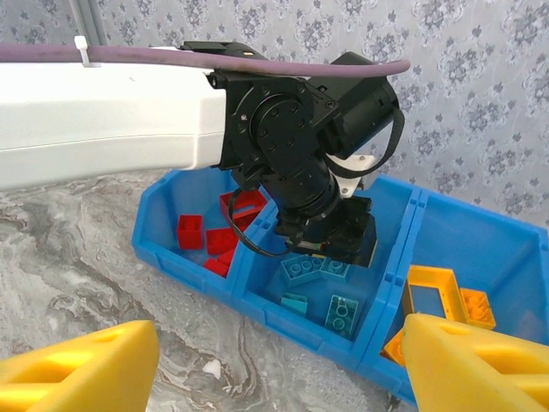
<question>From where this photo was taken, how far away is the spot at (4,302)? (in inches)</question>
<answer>Approx. 16.1 inches.</answer>
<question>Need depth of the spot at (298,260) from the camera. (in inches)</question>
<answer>Approx. 18.1 inches.</answer>
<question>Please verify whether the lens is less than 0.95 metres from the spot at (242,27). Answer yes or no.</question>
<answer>Yes.</answer>
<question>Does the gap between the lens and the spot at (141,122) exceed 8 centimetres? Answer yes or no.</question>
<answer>Yes.</answer>
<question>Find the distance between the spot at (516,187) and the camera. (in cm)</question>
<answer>Approx. 55.4 centimetres.</answer>
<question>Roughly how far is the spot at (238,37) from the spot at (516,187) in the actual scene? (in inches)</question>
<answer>Approx. 21.5 inches.</answer>
